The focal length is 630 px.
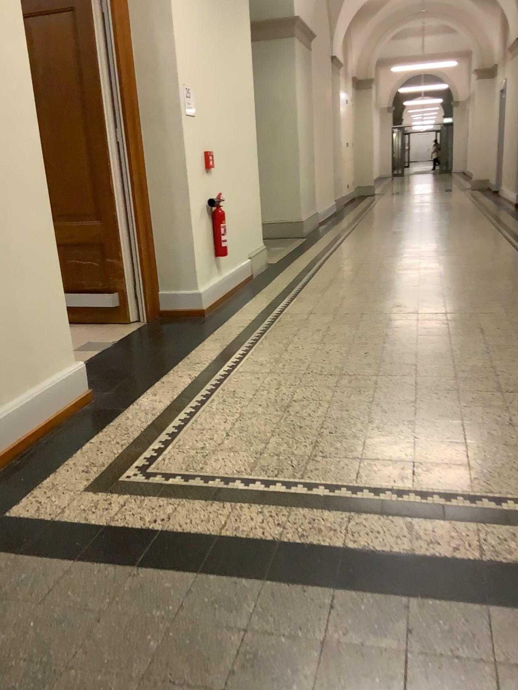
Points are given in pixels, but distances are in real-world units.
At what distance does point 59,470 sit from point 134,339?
2.04 metres

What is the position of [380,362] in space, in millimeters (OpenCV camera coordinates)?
(695, 103, 3643)

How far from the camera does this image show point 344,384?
3.36 m

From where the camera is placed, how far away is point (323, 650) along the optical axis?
155 cm

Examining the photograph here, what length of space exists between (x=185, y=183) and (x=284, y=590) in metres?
3.63

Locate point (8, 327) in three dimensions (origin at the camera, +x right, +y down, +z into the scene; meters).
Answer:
(-1.08, -0.08, 2.73)

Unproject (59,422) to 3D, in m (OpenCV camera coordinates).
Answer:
(-0.96, 0.37, 3.05)

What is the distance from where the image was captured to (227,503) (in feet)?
7.38

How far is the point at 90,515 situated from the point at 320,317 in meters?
2.82

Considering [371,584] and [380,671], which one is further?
[371,584]

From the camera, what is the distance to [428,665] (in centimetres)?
149

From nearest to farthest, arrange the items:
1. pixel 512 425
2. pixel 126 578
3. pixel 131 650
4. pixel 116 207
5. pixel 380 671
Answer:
pixel 380 671
pixel 131 650
pixel 126 578
pixel 512 425
pixel 116 207

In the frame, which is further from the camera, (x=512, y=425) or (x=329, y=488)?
(x=512, y=425)

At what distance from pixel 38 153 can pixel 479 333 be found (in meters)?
2.79

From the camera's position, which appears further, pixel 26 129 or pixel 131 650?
pixel 26 129

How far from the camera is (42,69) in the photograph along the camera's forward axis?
455 cm

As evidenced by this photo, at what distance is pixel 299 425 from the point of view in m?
2.88

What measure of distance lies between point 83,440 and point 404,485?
55.7 inches

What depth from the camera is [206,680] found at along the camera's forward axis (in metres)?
1.48

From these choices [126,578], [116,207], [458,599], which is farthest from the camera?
[116,207]

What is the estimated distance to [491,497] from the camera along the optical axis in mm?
2178

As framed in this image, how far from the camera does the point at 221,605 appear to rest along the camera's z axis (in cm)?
173

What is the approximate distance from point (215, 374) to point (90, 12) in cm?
270
